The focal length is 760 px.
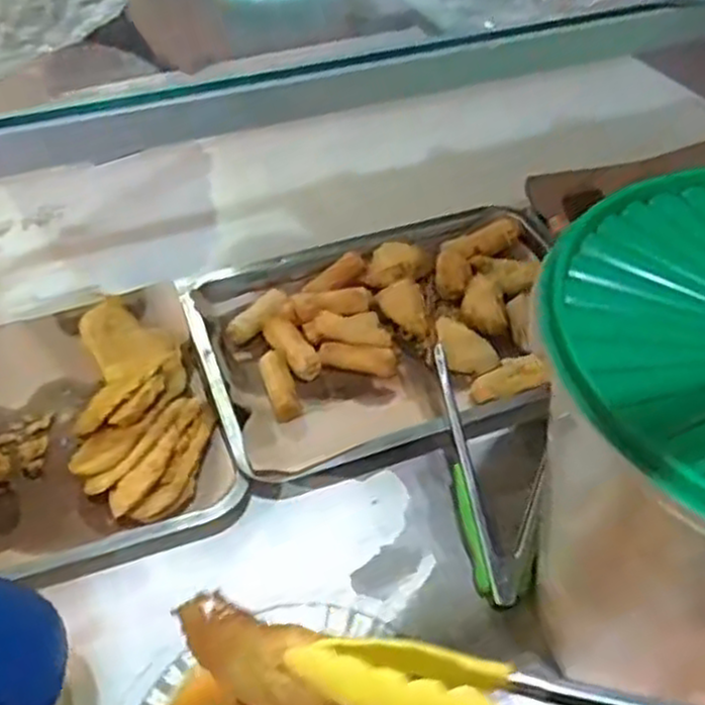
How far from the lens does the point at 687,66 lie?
1139mm

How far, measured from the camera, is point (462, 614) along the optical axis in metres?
0.537

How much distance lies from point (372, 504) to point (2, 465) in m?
0.307

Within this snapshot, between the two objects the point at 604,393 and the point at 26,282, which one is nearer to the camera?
the point at 604,393

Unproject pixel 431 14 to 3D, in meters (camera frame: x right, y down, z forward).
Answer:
(0.044, -0.187, 0.430)

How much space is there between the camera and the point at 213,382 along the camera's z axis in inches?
26.43

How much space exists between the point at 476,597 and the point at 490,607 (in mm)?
13

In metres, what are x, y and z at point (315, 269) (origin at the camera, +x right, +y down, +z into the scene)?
(-0.039, -0.089, 0.823)

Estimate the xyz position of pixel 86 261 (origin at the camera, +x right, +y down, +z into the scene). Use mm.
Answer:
(-321, -109, 929)

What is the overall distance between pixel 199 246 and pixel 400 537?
0.510 m

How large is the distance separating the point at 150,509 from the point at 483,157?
0.728 metres

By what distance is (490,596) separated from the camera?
0.533 metres

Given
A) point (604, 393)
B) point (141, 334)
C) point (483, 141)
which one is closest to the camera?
point (604, 393)

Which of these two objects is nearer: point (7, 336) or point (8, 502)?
point (8, 502)

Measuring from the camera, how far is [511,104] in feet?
3.478

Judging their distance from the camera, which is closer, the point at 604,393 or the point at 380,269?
the point at 604,393

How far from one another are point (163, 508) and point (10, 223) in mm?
571

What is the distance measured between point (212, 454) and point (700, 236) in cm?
41.0

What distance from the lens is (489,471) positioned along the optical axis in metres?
0.617

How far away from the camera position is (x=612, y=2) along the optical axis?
1.369 feet

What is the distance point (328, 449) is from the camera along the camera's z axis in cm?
66.2

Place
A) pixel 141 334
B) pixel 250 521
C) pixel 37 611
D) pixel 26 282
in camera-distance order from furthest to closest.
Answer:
pixel 26 282 > pixel 141 334 > pixel 250 521 > pixel 37 611

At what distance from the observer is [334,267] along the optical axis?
80.0 cm
